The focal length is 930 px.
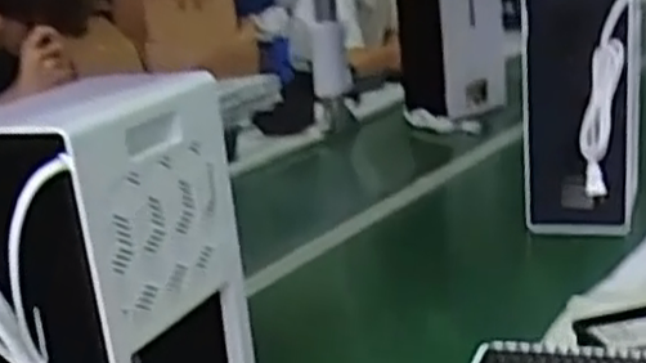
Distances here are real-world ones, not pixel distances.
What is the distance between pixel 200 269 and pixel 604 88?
0.653 meters

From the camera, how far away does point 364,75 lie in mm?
2641

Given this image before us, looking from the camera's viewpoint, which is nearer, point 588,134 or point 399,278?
point 588,134

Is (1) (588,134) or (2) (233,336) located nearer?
(2) (233,336)

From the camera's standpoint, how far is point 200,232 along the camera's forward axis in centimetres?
79.7

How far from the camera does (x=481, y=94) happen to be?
7.410ft

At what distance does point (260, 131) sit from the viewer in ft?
7.102

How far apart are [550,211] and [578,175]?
66 millimetres

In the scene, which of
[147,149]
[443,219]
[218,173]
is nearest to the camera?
[147,149]

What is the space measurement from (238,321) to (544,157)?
63.2 cm

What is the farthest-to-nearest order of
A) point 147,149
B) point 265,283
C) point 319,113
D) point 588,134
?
point 319,113 > point 265,283 > point 588,134 > point 147,149

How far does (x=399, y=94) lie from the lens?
245.7 cm

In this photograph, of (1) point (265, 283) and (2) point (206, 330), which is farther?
(1) point (265, 283)

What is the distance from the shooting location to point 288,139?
85.06 inches

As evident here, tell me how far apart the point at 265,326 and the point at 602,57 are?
701 mm

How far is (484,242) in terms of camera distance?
170.9 cm

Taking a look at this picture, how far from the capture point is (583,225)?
1378 mm

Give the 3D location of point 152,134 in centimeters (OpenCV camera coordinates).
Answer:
(-13.6, -3.7, 73.8)

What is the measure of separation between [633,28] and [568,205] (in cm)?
26.3

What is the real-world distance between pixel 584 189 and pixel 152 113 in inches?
30.61

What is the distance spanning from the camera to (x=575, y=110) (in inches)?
51.45

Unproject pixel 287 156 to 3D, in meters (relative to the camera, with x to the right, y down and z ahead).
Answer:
(-0.079, -0.053, 2.038)

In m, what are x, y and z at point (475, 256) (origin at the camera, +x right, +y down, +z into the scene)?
(0.282, 0.141, 1.723)
